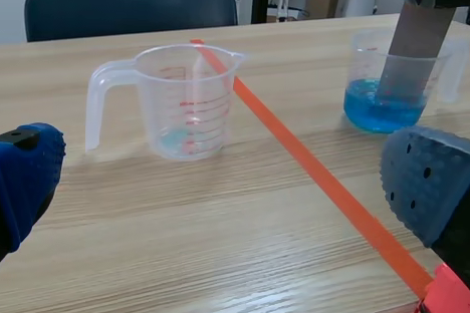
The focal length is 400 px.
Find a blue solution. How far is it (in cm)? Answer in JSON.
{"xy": [386, 115], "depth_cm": 39.0}
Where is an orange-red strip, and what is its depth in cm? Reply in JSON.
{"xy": [379, 237], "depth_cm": 28.3}
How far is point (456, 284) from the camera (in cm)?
20.9
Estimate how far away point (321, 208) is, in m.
0.310
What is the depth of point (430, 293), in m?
0.228
